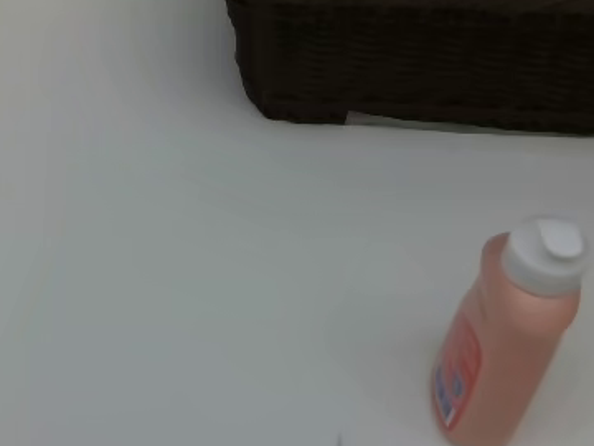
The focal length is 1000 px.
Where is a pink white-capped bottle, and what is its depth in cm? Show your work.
Location: (505, 341)
Endpoints: (458, 310), (554, 352)
Size in the image = sqrt((554 - 458)**2 + (352 - 310)**2) = 105 px
True size ~ 3.9 cm
Depth = focal length * true size / size in the image = 1000 * 3.9 / 105 = 37.1 cm
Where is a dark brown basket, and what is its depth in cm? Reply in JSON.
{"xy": [436, 58], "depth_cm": 48.0}
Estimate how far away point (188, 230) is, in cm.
48.7
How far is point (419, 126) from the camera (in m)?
0.528
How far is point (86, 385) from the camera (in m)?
0.430
